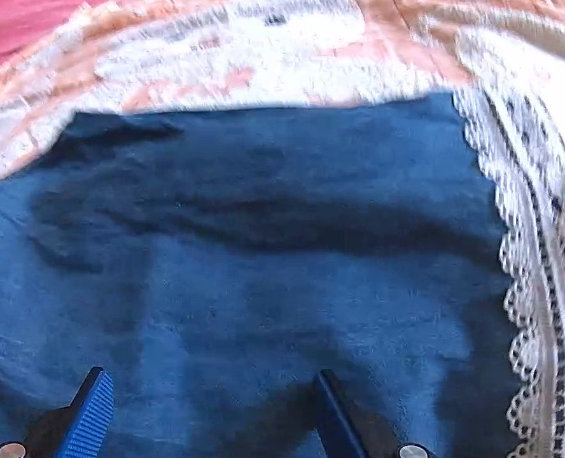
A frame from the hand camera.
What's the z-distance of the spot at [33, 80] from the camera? 0.487 m
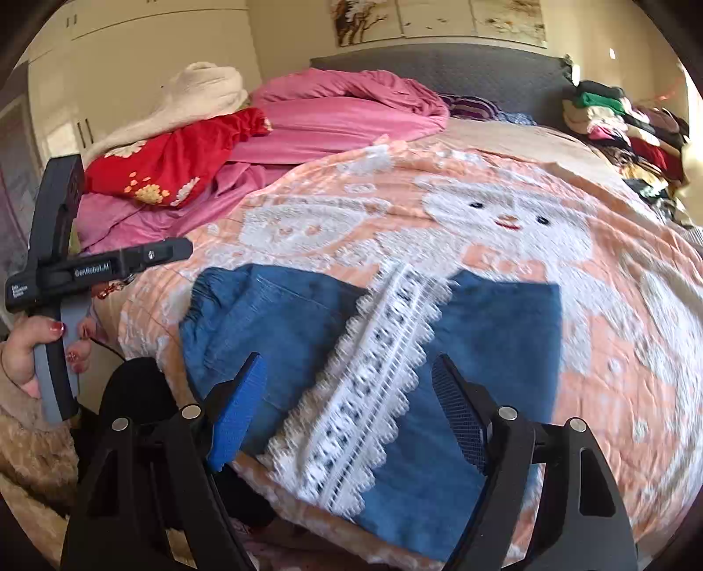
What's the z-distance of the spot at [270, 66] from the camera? 2.028 m
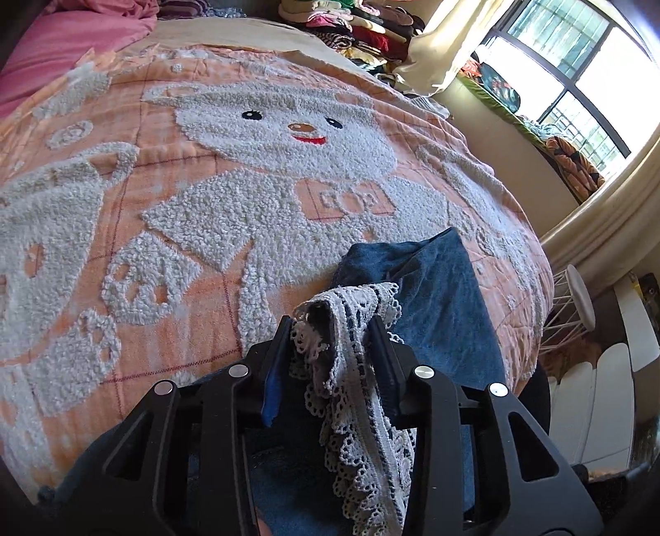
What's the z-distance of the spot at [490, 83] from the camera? 1.311 m
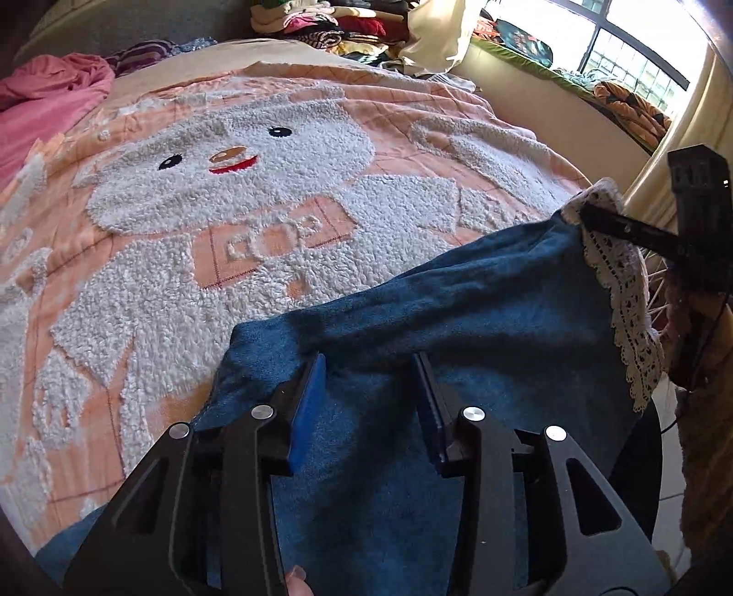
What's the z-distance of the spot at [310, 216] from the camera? 0.181 m
